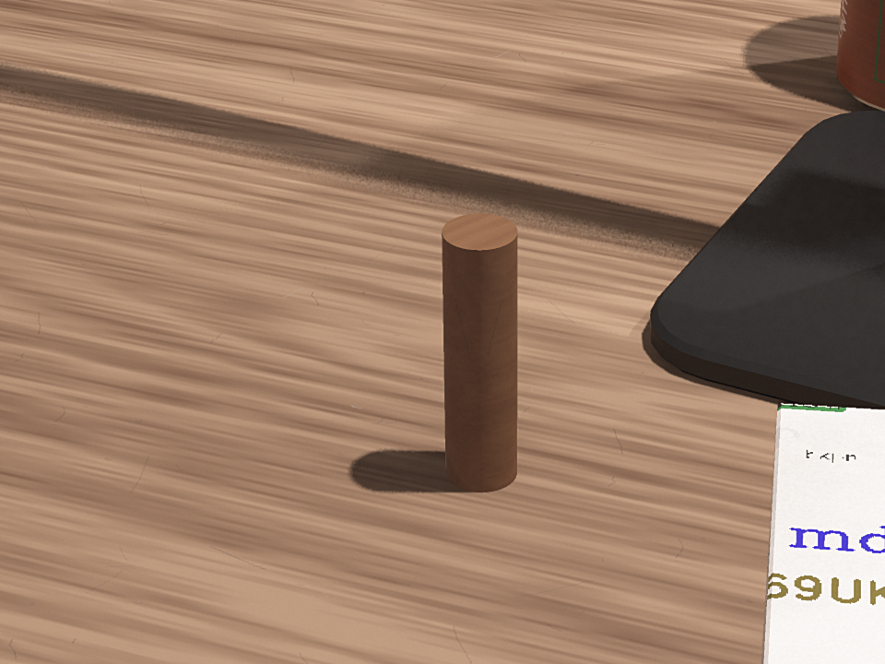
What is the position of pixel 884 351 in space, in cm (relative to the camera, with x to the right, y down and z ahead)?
(12.3, 0.6, 71.6)

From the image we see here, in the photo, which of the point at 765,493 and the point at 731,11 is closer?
the point at 765,493

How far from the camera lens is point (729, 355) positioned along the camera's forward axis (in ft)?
2.346

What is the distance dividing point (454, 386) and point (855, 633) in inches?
8.06

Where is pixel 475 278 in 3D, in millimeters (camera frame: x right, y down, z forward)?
(8, -14, 643)

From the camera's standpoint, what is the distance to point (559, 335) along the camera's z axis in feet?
2.444

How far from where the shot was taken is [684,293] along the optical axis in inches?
29.32

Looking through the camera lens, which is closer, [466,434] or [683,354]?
[466,434]

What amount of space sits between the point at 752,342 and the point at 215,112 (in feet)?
0.777

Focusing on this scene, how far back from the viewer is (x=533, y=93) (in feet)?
2.894

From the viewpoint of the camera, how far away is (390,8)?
3.100 feet

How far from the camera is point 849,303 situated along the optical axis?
738 millimetres

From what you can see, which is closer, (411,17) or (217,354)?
(217,354)

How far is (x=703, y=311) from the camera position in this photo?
2.415ft

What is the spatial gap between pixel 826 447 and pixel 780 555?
0.040 metres

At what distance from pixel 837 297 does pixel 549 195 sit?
11.6cm

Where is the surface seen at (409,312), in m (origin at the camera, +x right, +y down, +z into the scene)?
(-0.010, -0.006, 0.757)

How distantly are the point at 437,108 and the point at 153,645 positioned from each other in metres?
0.300

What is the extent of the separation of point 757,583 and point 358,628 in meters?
0.101

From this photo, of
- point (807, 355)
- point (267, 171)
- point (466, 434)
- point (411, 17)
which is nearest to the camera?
point (466, 434)

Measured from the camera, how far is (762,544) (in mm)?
656

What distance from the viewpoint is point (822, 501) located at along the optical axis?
514 millimetres

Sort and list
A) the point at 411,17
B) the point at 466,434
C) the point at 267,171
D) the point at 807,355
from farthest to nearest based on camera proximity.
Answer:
the point at 411,17 → the point at 267,171 → the point at 807,355 → the point at 466,434
